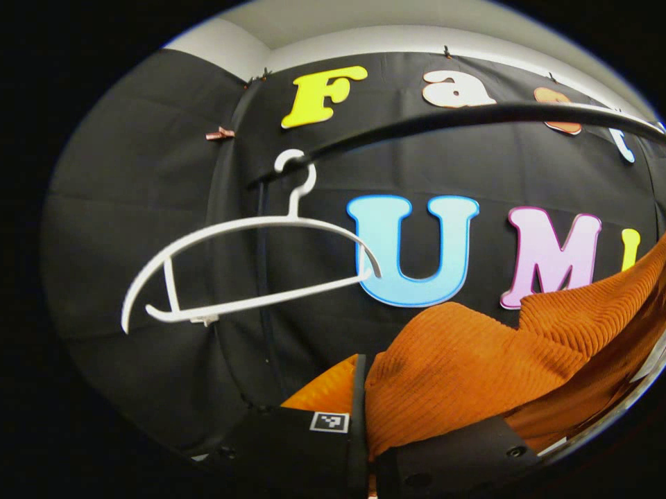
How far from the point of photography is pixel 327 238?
0.54 m

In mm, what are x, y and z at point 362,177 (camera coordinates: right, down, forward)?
(67, -200, 509)

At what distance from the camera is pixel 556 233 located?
0.33 meters

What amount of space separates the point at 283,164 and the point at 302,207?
0.34 meters

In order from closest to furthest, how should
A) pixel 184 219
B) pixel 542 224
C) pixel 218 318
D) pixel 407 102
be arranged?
pixel 542 224, pixel 407 102, pixel 184 219, pixel 218 318

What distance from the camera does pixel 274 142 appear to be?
23.39 inches

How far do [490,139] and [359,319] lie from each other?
0.63m

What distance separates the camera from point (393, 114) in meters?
0.48

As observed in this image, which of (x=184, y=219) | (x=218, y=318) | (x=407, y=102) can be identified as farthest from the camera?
(x=218, y=318)

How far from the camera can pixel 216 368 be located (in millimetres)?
603

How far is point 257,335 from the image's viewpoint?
610 millimetres

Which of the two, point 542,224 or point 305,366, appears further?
point 305,366

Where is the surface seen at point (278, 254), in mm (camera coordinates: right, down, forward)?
(-147, 15, 584)

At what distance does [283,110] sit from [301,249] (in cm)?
53.2

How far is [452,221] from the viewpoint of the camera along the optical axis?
1.426 ft

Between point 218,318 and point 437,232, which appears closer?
point 437,232

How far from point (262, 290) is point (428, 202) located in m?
0.40

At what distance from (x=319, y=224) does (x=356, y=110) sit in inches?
19.47

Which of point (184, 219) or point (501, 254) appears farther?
point (184, 219)

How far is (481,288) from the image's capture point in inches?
16.31

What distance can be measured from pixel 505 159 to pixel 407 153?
0.846 feet

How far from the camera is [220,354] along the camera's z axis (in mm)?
636

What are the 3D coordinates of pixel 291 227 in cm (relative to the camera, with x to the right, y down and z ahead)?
(-10.9, -6.4, 57.2)
